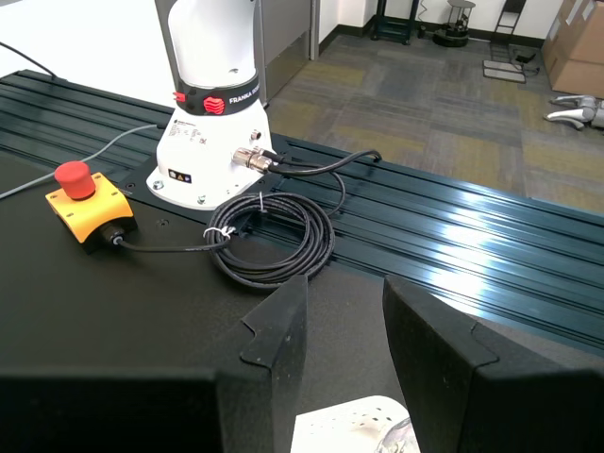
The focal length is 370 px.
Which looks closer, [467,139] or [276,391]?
[276,391]

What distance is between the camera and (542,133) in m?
2.469

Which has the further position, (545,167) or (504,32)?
(504,32)

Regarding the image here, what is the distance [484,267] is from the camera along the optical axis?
1.660 feet

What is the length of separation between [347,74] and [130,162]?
107.99 inches

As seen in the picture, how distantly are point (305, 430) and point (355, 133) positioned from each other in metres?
2.229

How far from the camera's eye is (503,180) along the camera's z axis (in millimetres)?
2074

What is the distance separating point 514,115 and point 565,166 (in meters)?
0.624

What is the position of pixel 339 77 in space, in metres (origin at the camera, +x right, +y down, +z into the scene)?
(0.225, -1.216, 2.982)

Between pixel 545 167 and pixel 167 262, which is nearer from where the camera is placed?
pixel 167 262

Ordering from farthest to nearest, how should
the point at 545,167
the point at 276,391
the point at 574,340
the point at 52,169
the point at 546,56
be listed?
the point at 546,56
the point at 545,167
the point at 52,169
the point at 574,340
the point at 276,391

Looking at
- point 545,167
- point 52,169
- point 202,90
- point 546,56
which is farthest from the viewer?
point 546,56

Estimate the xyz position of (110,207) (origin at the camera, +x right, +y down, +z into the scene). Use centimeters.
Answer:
(-26.1, -2.7, 47.6)

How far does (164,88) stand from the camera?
61.73 inches

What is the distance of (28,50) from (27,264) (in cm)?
86.1

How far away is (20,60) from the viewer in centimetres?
95.4

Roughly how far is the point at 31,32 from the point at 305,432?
1.255 meters

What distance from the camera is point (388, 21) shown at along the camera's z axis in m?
3.765

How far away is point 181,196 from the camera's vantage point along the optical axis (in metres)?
0.552

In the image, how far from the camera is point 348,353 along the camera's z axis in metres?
0.403

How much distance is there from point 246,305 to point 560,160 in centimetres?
246.5

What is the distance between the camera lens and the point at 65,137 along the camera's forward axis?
695 mm

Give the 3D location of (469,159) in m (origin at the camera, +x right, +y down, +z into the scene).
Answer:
(0.949, -0.407, 2.205)
